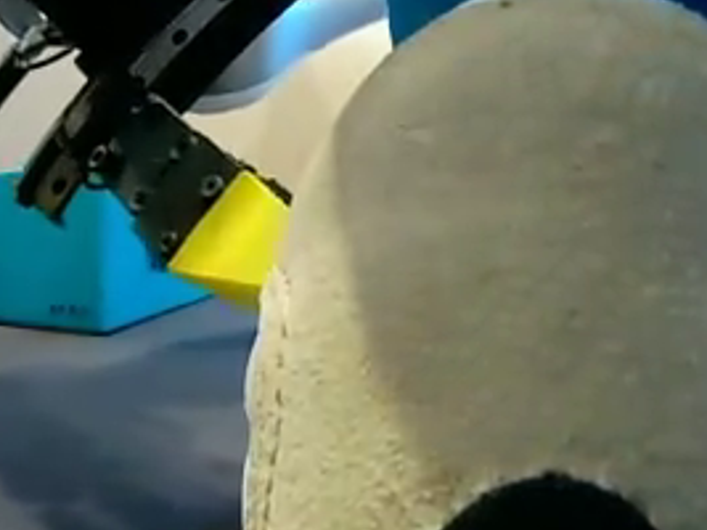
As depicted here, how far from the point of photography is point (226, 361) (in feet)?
1.26

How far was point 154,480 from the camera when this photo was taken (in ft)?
0.68

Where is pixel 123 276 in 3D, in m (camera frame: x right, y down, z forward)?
(-0.207, 0.006, 0.469)

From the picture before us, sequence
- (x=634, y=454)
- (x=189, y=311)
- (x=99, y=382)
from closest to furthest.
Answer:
(x=634, y=454), (x=99, y=382), (x=189, y=311)

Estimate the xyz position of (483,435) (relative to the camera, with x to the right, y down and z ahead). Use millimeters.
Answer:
(12, 17, 53)

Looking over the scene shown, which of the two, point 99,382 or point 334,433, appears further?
point 99,382

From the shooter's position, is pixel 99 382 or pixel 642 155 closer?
pixel 642 155

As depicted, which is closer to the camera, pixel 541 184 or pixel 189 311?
pixel 541 184

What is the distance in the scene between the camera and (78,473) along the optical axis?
8.14 inches

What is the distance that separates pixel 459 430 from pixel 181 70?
0.12 m

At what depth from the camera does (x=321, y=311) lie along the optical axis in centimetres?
6.4

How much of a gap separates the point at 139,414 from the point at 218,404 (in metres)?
0.05

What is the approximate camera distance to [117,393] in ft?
1.01

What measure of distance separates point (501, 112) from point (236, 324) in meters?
0.46

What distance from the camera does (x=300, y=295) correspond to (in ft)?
0.22

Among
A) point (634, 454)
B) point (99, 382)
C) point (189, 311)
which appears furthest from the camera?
point (189, 311)

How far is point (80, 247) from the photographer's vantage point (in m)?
0.44

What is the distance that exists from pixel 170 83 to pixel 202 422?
0.19 metres

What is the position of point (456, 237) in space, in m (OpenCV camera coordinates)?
(0.011, -0.003, 0.059)

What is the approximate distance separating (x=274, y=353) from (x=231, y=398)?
254mm

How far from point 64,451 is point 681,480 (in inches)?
9.99

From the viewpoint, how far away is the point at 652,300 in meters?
0.05

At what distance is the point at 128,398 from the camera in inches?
11.77
